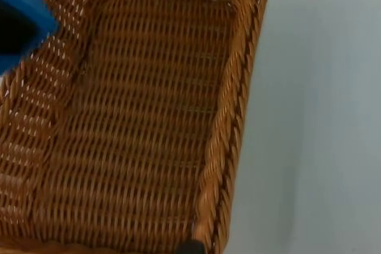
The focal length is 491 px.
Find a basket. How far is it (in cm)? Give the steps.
Pixel: (230, 135)
Endpoints: (2, 83), (243, 124)
Apparent size = sqrt((243 - 2)^2 + (124 - 83)^2) = 244 px
True size ≈ 18.7 cm
Distance from the camera = focal length * true size / apparent size = 491 * 18.7 / 244 = 37.6 cm
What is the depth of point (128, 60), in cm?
43.7
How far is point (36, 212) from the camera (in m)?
0.388
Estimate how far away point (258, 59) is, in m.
0.448
